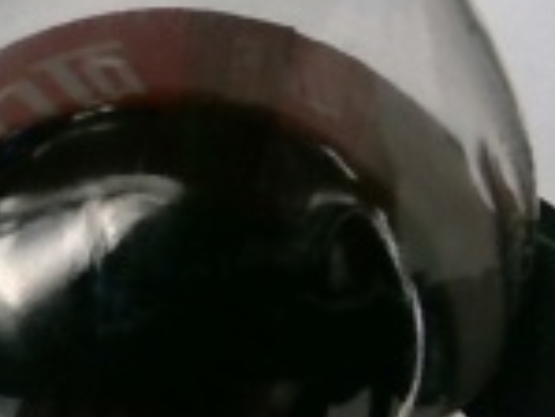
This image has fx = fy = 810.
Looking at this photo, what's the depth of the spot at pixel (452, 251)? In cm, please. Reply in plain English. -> From the lens, the spot at pixel (452, 251) is about 7 centimetres away.
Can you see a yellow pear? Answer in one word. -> No
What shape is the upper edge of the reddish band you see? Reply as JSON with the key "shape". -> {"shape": "curved"}
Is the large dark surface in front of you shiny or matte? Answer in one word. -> Shiny
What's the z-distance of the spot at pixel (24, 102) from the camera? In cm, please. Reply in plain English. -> The spot at pixel (24, 102) appears at a camera distance of 6 centimetres.
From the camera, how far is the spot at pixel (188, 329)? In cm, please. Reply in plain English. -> In this image, the depth of the spot at pixel (188, 329) is roughly 6 centimetres.
